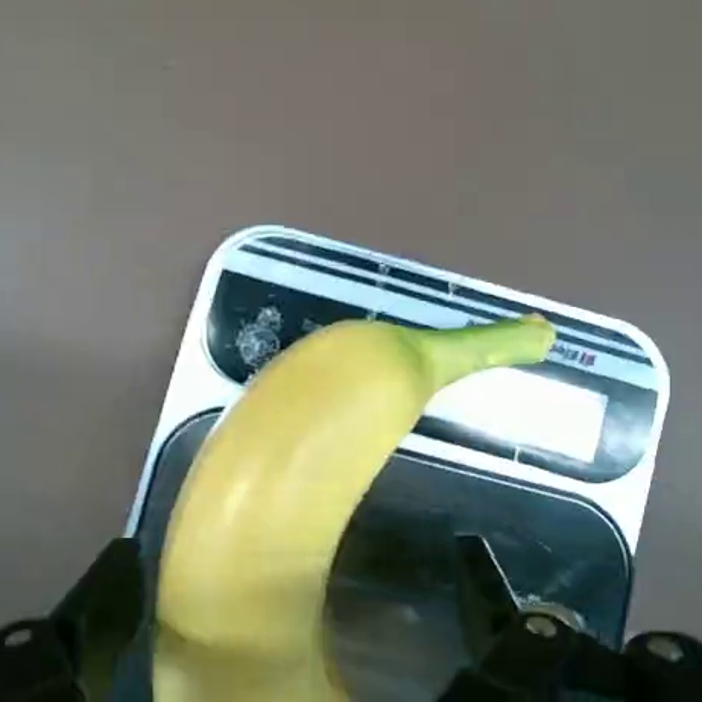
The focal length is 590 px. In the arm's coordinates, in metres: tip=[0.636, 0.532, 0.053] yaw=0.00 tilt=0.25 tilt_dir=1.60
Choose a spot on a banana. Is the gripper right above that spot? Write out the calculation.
Banana: at (287, 465)
Where the gripper would land: (302, 545)
Gap right in the image ≈ -0.001 m
Gap up in the image ≈ 0.023 m
Image right, in the arm's axes = (cos(yaw), sin(yaw)) = (cos(0.00), sin(0.00)) = (1.000, 0.000)
Image up, in the arm's axes = (-sin(yaw), cos(yaw)) = (0.000, 1.000)
Move = gap right × image right + gap up × image up = -0.001 × (1.000, 0.000) + 0.023 × (0.000, 1.000) = (-0.001, 0.023) m
Target = tip + move = (0.636, 0.532) + (-0.001, 0.023) = (0.635, 0.555) m
Length of the move = √((-0.001)² + 0.023²) = 0.023 m
Lined up (within 0.02 m)? 0.023 ≥ 0.02, so no
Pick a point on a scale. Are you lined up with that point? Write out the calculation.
Scale: at (531, 458)
Where the gripper would land: (302, 545)
Gap right in the image ≈ 0.068 m
Gap up in the image ≈ 0.021 m
Image right, in the arm's axes = (cos(yaw), sin(yaw)) = (cos(0.00), sin(0.00)) = (1.000, 0.000)
Image up, in the arm's axes = (-sin(yaw), cos(yaw)) = (0.000, 1.000)
Move = gap right × image right + gap up × image up = 0.068 × (1.000, 0.000) + 0.021 × (0.000, 1.000) = (0.068, 0.021) m
Target = tip + move = (0.636, 0.532) + (0.068, 0.021) = (0.704, 0.553) m
Length of the move = √(0.068² + 0.021²) = 0.071 m
Lined up (within 0.02 m)? 0.071 ≥ 0.02, so no
